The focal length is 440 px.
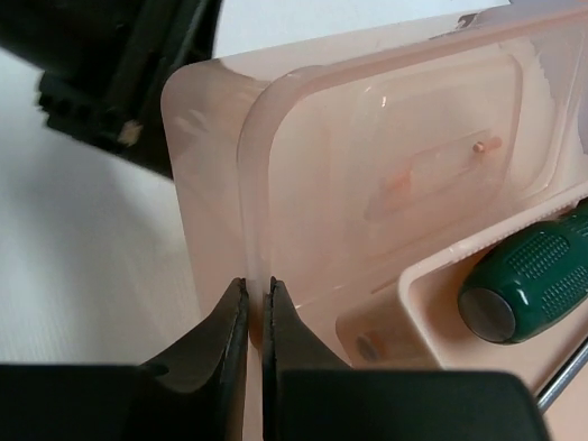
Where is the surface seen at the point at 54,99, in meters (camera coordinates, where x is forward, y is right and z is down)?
(0.198, -0.109, -0.055)

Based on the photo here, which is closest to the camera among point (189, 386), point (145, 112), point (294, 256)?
point (189, 386)

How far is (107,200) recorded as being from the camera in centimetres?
34.4

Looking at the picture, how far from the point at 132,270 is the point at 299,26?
1.035ft

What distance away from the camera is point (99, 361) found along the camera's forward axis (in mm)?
301

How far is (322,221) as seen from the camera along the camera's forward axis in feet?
0.86

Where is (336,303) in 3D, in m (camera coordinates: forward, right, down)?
(0.279, 0.027, 0.053)

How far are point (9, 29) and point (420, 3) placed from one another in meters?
0.52

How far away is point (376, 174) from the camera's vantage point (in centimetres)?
27.5

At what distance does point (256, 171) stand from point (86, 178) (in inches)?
10.61

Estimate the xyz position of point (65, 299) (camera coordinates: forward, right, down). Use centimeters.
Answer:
(30.8, -16.5, 5.7)

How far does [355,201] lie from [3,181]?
26.2 centimetres

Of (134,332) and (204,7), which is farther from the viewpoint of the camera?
(134,332)

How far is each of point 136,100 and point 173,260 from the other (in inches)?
7.08

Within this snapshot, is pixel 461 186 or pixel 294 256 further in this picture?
pixel 461 186

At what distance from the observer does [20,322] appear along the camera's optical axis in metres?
0.29

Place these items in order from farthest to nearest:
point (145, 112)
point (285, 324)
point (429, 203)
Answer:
point (429, 203)
point (145, 112)
point (285, 324)

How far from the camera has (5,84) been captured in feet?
1.15

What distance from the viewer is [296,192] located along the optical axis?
0.799 feet

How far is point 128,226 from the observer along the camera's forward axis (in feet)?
1.12

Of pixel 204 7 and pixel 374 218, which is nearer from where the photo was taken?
pixel 204 7

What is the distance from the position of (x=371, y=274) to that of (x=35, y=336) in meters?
0.24

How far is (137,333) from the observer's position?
31.7cm
